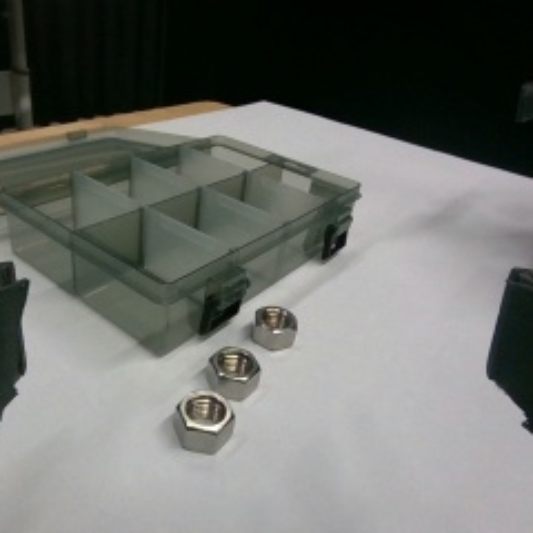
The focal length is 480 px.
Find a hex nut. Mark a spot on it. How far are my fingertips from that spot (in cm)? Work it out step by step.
Where the fingertips would meet: at (252, 298), depth ≈ 11.4 cm
Hex nut: at (203, 420), depth ≈ 18.5 cm
Ahead = object depth − fingertip depth = 18.5 − 11.4 = 7.1 cm
Right of the fingertips ≈ -1.3 cm
Down from the fingertips ≈ 5.2 cm
Distance = √(ahead² + right² + down²) = √(7.1² + (-1.3)² + 5.2²) = 8.9 cm
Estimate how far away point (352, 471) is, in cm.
18.5
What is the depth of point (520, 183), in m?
0.51
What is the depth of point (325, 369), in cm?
23.2
